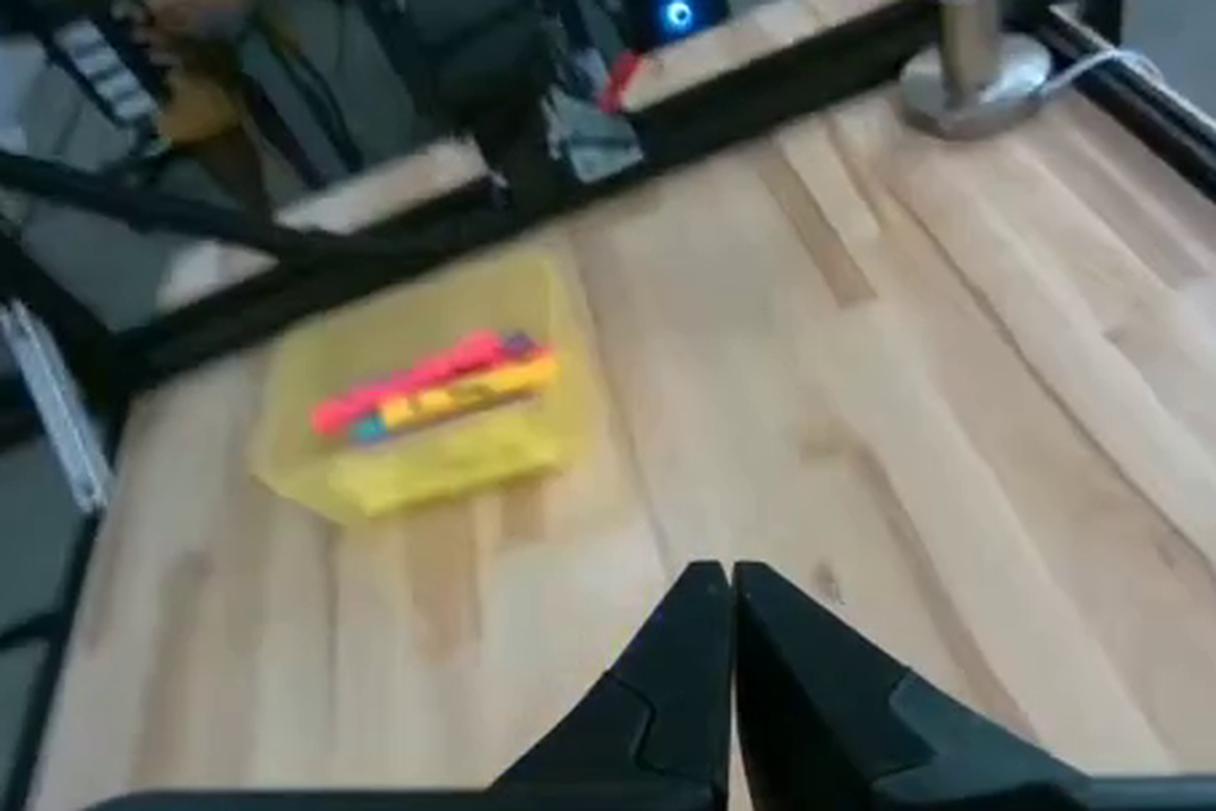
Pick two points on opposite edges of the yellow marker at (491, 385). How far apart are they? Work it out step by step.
Real size ≈ 11.2 cm
Edge pixels: (385, 418), (556, 366)
Apparent size = √((556 − 385)² + (418 − 366)²) = 179 px
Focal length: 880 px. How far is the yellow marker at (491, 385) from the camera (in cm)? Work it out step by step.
Distance from the camera = focal length × real size ÷ apparent size = 880 × 11.2 ÷ 179 = 55.1 cm
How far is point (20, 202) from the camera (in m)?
0.558
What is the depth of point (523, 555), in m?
0.472
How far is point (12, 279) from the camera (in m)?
0.593
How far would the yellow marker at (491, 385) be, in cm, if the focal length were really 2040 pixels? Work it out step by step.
Distance from the camera = focal length × real size ÷ apparent size = 2040 × 11.2 ÷ 179 = 127.6 cm
